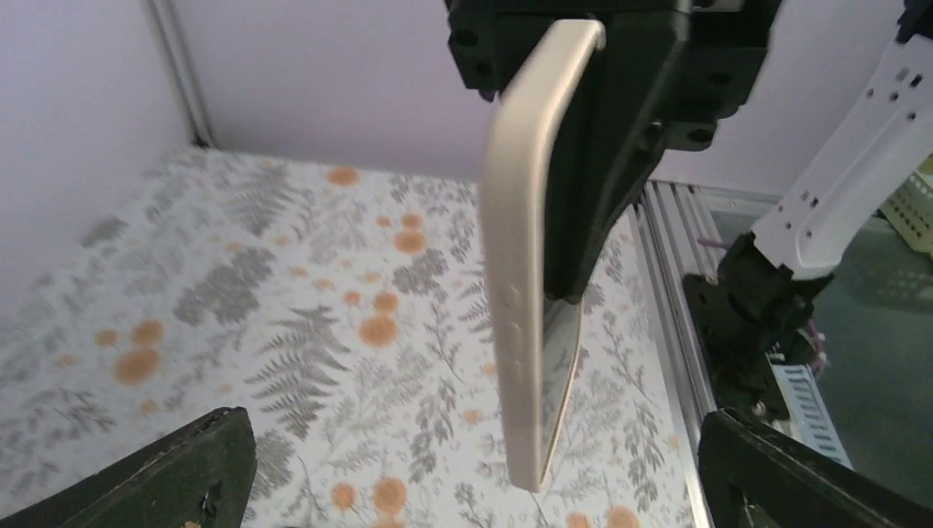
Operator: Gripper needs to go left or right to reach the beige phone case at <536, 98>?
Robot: right
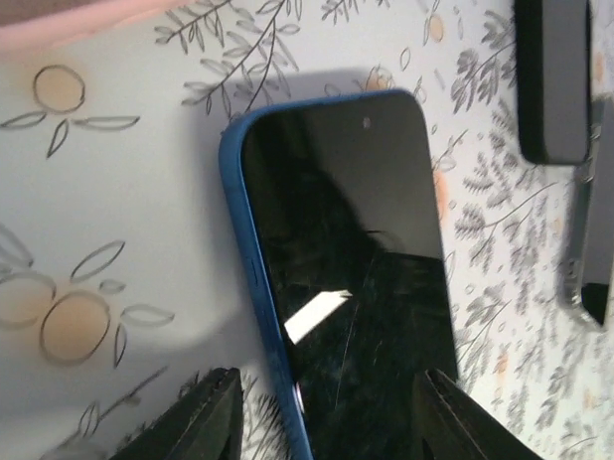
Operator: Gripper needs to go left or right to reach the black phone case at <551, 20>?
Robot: right
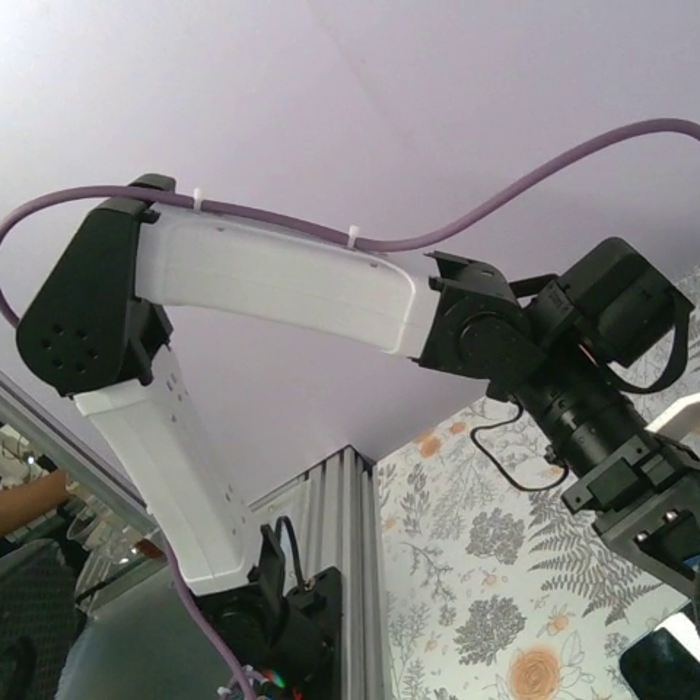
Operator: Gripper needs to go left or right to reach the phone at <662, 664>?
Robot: right
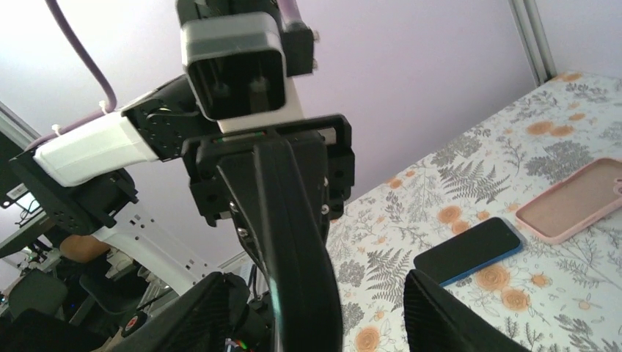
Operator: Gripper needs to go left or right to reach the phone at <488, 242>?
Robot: right
